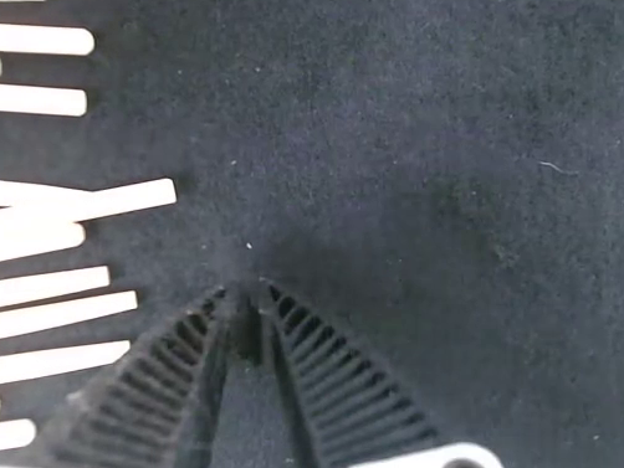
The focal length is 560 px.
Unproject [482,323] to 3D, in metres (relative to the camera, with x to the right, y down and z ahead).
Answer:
(0.044, 0.023, 0.149)

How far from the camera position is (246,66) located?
0.137 meters

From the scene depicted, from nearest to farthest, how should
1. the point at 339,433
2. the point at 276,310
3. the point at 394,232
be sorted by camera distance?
the point at 339,433, the point at 276,310, the point at 394,232

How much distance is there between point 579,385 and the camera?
0.154 m

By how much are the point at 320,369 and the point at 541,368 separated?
3.10 inches

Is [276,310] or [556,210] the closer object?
[276,310]

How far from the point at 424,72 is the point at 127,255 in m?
0.087

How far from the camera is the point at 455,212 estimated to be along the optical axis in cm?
14.7

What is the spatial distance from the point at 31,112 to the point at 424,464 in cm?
11.2

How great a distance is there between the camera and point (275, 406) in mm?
140

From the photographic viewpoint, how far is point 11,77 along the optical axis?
0.421 feet

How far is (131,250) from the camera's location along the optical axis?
0.439ft

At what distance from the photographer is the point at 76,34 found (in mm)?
130

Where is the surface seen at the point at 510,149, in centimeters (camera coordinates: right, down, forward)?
(5.2, -2.2, 14.9)

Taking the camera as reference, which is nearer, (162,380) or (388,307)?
(162,380)

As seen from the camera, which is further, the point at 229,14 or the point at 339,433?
the point at 229,14

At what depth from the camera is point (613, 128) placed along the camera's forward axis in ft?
0.503

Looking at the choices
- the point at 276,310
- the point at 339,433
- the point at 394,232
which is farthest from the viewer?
the point at 394,232

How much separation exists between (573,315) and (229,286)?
0.300 ft

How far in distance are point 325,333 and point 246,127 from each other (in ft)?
0.183

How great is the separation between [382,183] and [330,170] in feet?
0.045

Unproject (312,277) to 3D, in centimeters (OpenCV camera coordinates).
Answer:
(0.0, 1.1, 14.1)

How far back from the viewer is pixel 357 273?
5.63 inches
